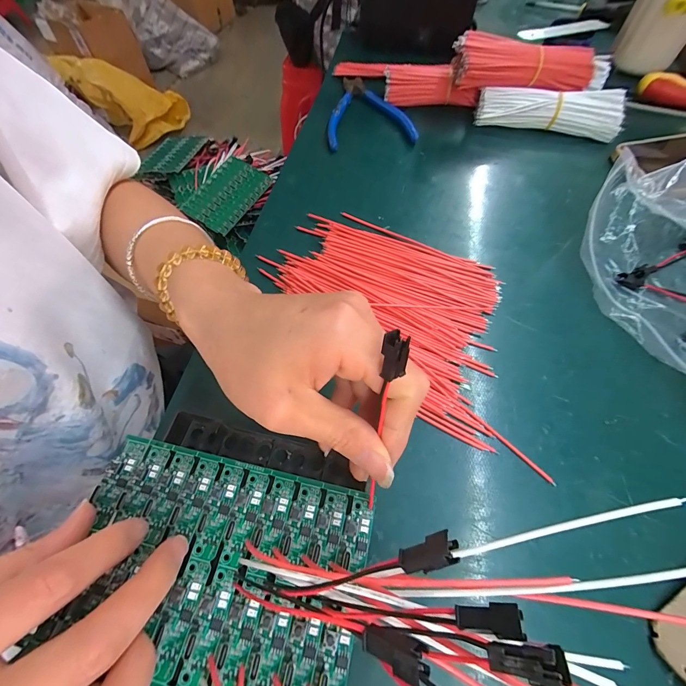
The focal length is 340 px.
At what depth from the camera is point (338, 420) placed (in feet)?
0.474

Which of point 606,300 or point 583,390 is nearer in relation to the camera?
point 583,390

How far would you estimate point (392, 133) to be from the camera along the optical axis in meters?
0.372

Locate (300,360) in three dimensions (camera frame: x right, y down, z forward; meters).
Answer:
(-0.016, 0.007, 0.130)

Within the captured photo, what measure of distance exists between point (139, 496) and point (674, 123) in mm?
628

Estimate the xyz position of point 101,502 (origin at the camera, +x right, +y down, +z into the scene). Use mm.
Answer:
(-122, 80, 169)

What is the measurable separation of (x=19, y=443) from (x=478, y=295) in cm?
30.6

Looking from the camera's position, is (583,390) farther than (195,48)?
No

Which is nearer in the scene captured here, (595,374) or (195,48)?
(595,374)

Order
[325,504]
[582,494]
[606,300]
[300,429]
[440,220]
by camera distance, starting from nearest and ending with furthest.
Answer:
[300,429] < [325,504] < [582,494] < [606,300] < [440,220]

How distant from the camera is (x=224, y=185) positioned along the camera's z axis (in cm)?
56.7

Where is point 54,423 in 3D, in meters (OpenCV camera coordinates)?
(-0.166, 0.046, 0.193)

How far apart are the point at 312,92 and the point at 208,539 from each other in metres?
1.271

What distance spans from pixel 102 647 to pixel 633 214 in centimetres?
42.2

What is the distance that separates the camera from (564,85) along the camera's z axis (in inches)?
14.13

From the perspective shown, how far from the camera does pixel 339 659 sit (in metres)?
0.142

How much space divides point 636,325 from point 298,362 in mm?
257

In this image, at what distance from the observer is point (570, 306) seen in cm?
25.9

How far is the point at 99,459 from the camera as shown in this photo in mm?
218

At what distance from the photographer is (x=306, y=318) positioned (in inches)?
5.08

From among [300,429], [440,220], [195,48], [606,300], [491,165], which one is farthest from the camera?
[195,48]

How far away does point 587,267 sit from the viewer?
0.269 meters
